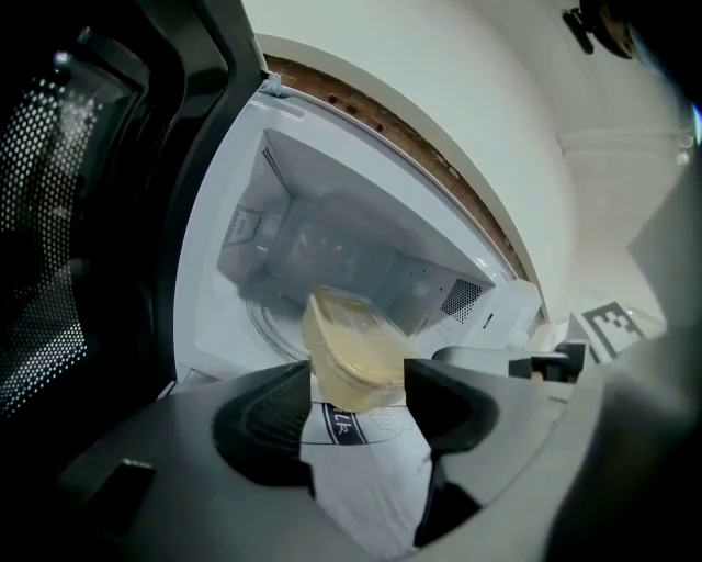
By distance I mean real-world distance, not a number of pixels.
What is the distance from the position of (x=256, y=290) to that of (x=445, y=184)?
2.551 ft

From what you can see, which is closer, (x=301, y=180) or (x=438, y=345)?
(x=301, y=180)

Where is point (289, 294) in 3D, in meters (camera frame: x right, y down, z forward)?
(-0.117, 0.027, 0.292)

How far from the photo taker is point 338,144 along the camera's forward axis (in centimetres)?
8.9

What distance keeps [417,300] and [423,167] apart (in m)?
0.571

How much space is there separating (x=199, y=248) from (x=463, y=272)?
11.70 inches

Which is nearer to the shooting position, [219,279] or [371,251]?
[219,279]

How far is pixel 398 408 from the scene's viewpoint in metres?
0.209

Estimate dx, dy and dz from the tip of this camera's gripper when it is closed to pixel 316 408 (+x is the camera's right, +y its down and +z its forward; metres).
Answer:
(-0.050, 0.096, 0.052)

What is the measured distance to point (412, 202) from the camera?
0.114 meters

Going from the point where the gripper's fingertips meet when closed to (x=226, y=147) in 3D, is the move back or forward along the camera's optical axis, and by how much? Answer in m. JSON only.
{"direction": "back", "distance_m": 0.043}

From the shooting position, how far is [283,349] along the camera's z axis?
155 mm

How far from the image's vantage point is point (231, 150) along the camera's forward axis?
0.231 feet

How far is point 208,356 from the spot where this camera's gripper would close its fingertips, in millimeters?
134

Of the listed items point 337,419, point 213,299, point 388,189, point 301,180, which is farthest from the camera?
point 301,180

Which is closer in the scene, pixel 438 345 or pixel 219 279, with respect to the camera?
pixel 219 279

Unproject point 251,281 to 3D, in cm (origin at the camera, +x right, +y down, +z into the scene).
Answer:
(-16.8, 0.2, 25.2)

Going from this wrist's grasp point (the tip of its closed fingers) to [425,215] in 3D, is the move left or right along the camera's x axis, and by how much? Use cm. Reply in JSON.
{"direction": "right", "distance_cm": 4.9}

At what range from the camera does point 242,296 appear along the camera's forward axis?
20.3 cm

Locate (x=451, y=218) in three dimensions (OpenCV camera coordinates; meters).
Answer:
(0.085, -0.053, 0.126)

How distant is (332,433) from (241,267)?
0.255m

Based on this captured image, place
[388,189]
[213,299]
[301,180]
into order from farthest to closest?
[301,180]
[213,299]
[388,189]

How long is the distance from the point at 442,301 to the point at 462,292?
0.036 m

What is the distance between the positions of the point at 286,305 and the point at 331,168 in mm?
208

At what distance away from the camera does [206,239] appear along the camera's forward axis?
8.7cm

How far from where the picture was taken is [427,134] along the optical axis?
448 millimetres

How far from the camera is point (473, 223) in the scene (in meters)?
0.132
